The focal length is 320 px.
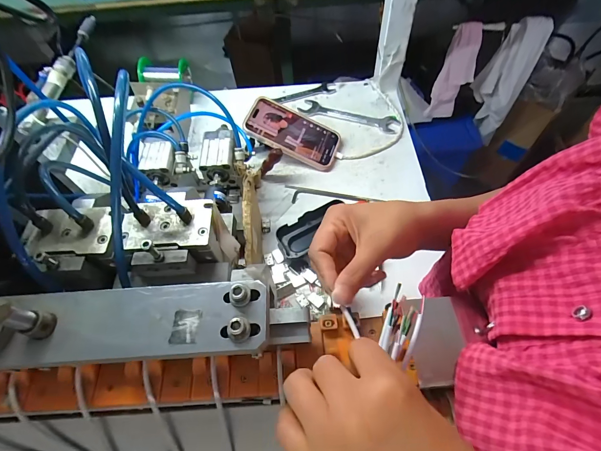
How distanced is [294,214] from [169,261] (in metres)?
0.26

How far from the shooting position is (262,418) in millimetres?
236

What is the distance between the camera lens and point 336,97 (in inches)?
23.53

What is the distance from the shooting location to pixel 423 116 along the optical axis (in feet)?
3.17

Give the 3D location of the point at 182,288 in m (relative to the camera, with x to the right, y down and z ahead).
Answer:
(-0.073, 0.039, 0.197)

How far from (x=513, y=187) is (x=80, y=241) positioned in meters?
0.35

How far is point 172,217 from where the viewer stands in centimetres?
24.9

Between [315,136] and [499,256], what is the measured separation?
1.165 feet

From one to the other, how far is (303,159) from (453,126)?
726 mm

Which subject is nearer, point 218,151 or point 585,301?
point 585,301

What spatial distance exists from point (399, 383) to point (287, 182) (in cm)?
38.5

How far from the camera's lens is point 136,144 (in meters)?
0.43

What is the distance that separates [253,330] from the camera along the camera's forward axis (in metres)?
0.18

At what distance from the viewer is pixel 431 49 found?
1.42m

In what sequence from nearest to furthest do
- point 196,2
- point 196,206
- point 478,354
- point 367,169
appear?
1. point 478,354
2. point 196,206
3. point 367,169
4. point 196,2

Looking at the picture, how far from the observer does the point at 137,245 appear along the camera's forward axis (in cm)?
24.0

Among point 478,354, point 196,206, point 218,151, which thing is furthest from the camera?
point 218,151

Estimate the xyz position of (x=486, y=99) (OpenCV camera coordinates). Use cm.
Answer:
(54.5, -36.9, 90.3)

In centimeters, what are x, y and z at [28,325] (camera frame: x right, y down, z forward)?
(-14.9, 5.4, 17.8)

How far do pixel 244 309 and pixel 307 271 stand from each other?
0.23 m

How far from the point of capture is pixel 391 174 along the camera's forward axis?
50.0cm

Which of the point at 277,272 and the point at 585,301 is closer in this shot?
the point at 585,301
